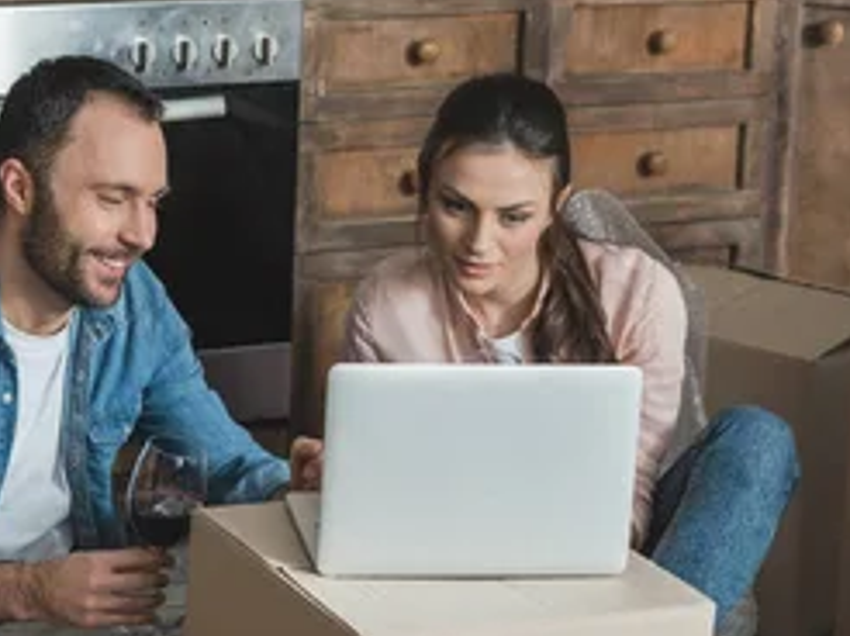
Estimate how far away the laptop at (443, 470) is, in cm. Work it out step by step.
Edges: (288, 497), (633, 499)
Real size ≈ 31.3 cm
Size in pixels = sqrt((633 - 288)^2 + (499 - 497)^2) = 345 px
Focal length ≈ 2790 px
Depth = focal length * real size / size in pixels = 2790 * 31.3 / 345 = 253.1 cm
